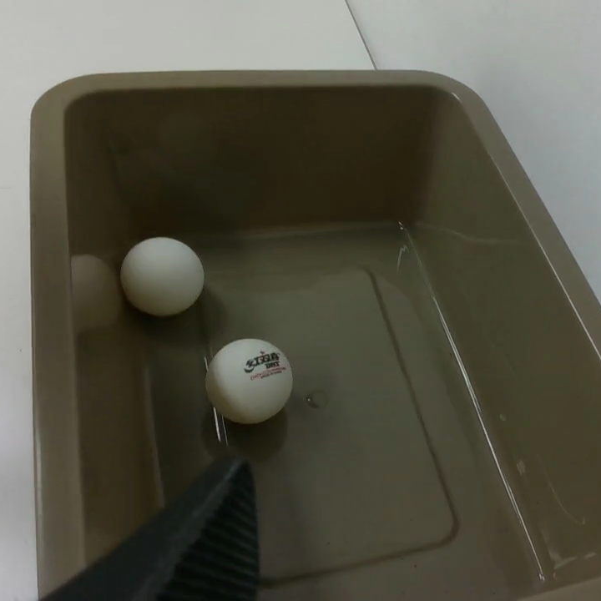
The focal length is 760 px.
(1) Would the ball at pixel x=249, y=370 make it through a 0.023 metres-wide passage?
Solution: Nope.
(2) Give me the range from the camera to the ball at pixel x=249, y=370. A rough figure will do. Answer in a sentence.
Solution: In camera coordinates, the ball at pixel x=249, y=370 has a depth of 0.34 metres.
